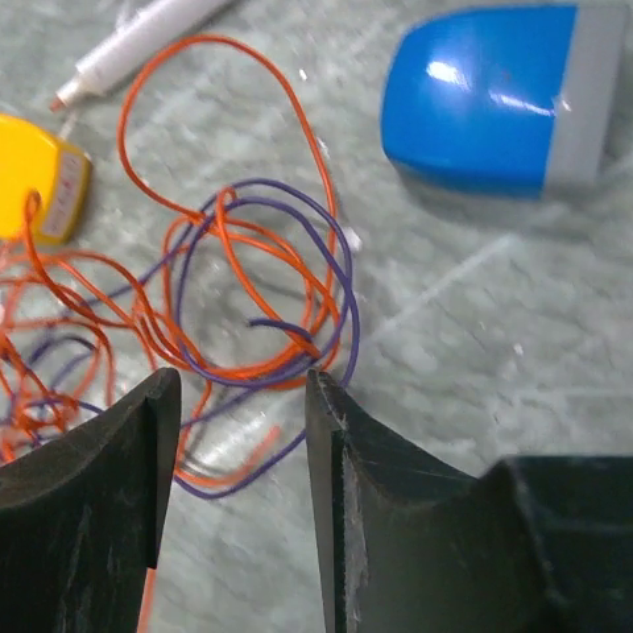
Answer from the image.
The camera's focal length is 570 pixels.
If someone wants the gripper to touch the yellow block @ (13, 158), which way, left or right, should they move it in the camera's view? left
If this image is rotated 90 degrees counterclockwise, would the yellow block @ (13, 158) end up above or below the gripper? below
